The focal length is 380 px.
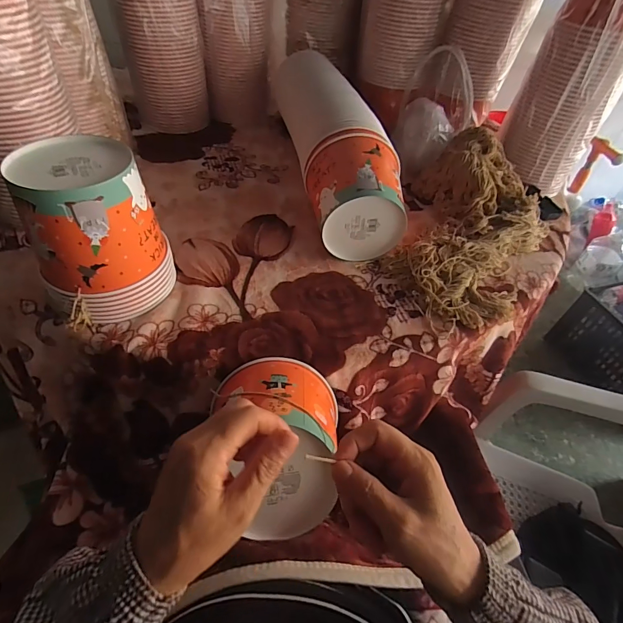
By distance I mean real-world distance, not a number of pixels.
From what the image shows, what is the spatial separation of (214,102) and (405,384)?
830 millimetres

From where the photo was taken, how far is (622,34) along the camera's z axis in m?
0.602

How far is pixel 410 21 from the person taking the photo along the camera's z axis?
0.748m

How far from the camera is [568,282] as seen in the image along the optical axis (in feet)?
6.036

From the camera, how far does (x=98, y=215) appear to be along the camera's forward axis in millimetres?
411

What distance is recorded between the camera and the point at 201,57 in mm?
834

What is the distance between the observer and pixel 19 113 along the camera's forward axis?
0.503 metres

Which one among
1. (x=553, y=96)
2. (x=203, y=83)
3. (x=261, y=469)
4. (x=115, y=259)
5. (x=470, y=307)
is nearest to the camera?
(x=261, y=469)

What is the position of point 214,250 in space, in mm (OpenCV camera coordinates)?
(-160, -100, 620)

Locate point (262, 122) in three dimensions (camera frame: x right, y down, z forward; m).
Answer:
(-0.124, -0.474, 0.948)

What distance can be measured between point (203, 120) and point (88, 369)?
0.675 meters

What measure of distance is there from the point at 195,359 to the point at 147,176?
18.58 inches

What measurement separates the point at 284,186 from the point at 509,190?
434 mm

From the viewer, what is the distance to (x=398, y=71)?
0.811m

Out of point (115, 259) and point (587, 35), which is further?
point (587, 35)

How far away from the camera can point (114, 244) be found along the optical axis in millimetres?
438

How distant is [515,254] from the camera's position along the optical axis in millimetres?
670

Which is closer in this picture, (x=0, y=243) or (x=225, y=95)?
(x=0, y=243)

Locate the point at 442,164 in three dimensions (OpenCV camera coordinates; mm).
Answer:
(262, -292, 753)

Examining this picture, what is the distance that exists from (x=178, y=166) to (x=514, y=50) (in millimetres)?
740

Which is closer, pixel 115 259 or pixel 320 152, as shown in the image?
pixel 115 259

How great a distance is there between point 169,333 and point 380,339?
0.928 ft

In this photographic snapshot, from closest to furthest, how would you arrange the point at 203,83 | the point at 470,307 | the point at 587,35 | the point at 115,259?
the point at 115,259, the point at 470,307, the point at 587,35, the point at 203,83
